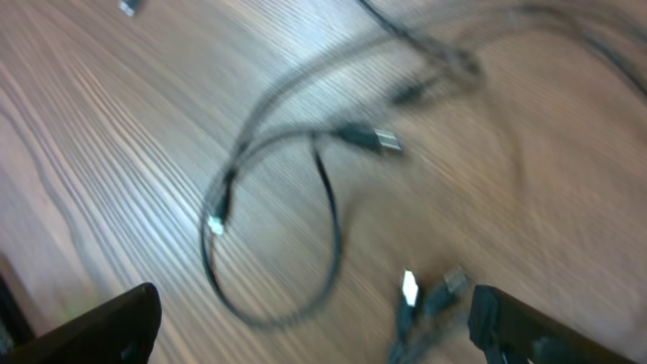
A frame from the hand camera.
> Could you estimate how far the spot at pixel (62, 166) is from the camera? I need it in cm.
31.8 cm.
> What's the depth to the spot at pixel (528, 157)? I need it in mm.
181 mm.
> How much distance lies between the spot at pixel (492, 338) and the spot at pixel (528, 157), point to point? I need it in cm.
12.9 cm.
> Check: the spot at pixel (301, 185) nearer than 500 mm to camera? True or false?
True.
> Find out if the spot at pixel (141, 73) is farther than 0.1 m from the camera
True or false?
True.
